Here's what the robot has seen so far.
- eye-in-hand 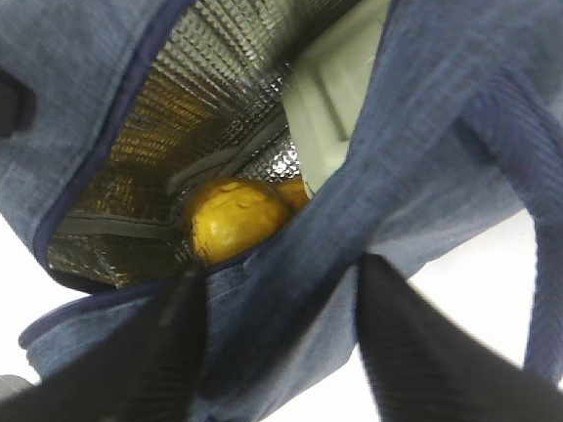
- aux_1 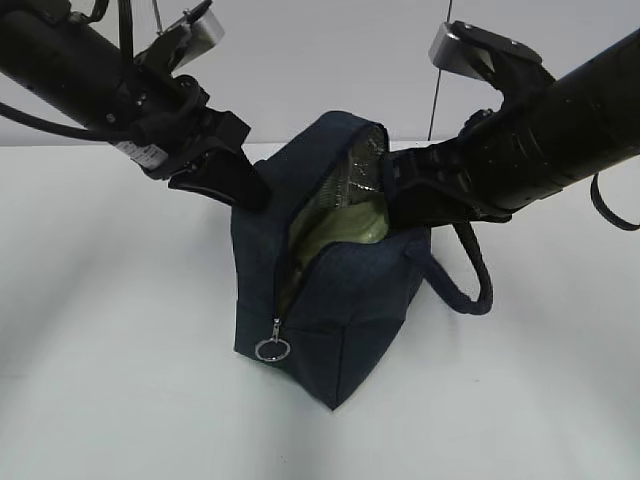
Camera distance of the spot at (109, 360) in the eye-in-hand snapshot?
From where the picture was taken, the spot at (109, 360) in the eye-in-hand snapshot is about 7.6 centimetres away.

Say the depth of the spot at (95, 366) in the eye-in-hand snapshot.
The spot at (95, 366) in the eye-in-hand snapshot has a depth from the camera of 7.5 centimetres.

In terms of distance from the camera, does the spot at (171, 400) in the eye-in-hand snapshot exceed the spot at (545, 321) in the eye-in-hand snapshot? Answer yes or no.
No

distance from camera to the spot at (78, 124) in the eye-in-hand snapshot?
From the look of it, the spot at (78, 124) in the eye-in-hand snapshot is 15.8 centimetres from the camera.

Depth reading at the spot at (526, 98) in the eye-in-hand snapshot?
The spot at (526, 98) in the eye-in-hand snapshot has a depth from the camera of 10.8 centimetres.

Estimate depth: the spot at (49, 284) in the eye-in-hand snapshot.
The photo places the spot at (49, 284) in the eye-in-hand snapshot at a depth of 39.3 centimetres.

